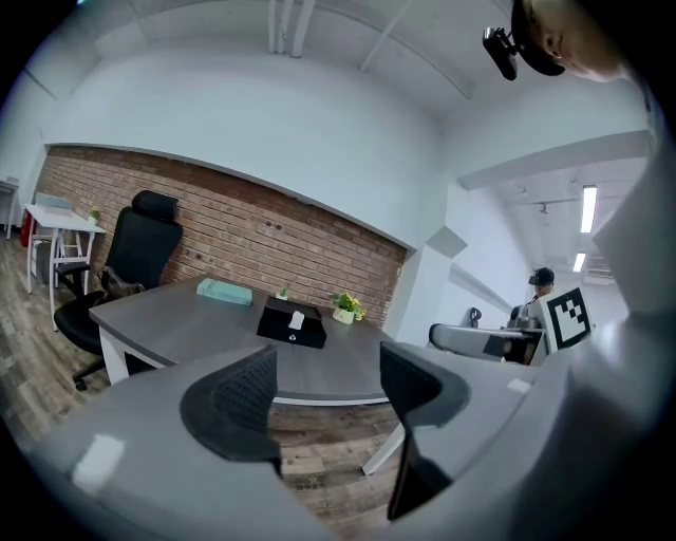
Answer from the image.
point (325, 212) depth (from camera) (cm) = 111.0
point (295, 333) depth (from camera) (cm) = 50.3
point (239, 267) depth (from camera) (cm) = 94.6
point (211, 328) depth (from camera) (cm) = 39.5
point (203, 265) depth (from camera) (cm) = 86.3
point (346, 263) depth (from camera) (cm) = 119.4
